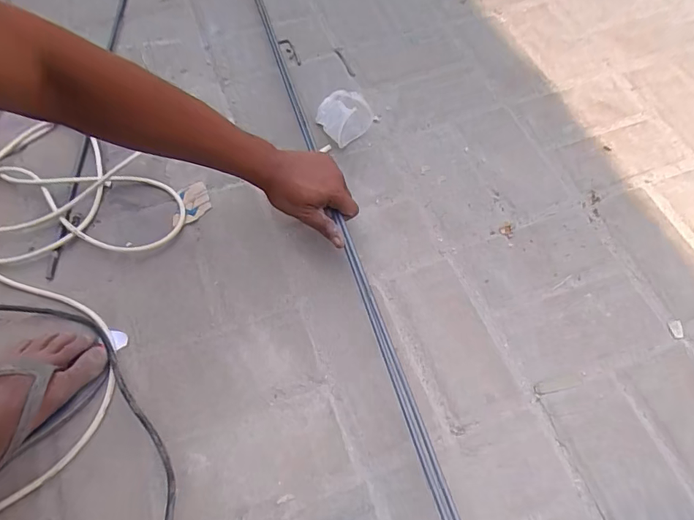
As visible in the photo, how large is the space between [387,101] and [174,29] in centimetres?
43.8

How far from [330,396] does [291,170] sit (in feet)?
0.913

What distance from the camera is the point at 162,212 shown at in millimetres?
648

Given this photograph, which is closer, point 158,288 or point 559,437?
point 559,437

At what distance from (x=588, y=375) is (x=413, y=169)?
370 mm

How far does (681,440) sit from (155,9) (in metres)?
1.086

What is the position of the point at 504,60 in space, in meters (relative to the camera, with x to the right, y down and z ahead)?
(0.269, -0.342, 0.759)

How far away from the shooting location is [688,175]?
26.11 inches

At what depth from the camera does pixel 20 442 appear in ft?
1.573

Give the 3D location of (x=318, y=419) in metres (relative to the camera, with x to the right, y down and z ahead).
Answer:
(-0.033, 0.186, 0.516)

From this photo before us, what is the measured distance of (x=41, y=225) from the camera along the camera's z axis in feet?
2.040

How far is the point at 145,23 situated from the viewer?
2.897 ft

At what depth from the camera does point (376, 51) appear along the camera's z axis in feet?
2.549

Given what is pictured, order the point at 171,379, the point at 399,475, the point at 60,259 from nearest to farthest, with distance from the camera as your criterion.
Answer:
the point at 399,475 < the point at 171,379 < the point at 60,259

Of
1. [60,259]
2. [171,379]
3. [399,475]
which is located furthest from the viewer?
[60,259]

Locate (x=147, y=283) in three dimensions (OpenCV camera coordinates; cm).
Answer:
(-26.8, 3.1, 59.4)

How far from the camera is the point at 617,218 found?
63.6 centimetres

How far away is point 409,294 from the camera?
587 mm

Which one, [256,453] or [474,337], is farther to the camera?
[474,337]

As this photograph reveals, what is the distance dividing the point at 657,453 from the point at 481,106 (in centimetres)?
54.1

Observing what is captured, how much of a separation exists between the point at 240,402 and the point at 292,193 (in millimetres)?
258

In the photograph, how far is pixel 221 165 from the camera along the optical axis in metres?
0.504

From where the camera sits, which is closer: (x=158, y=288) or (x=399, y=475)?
(x=399, y=475)
